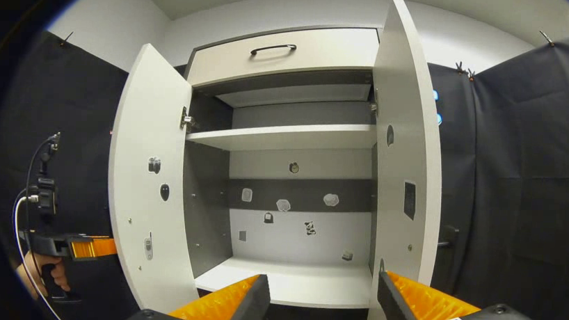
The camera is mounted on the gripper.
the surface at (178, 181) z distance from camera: 42 centimeters
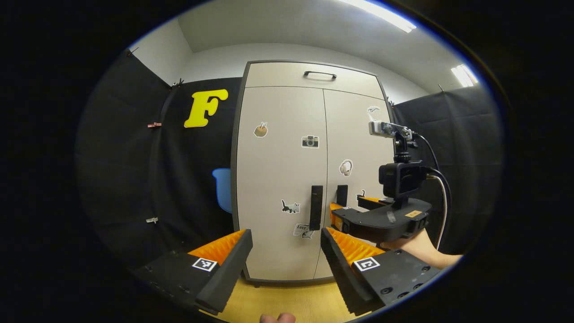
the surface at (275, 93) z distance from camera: 40 centimeters
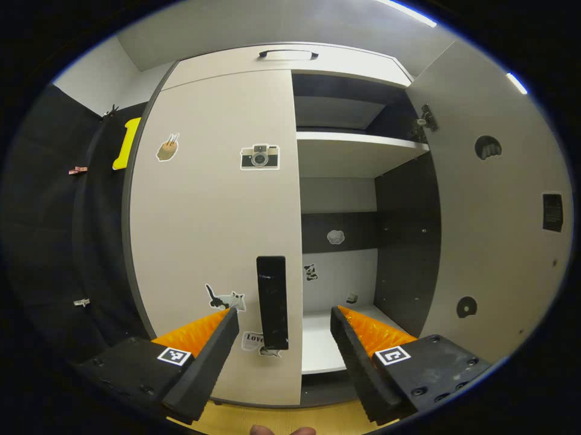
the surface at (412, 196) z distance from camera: 35 centimeters
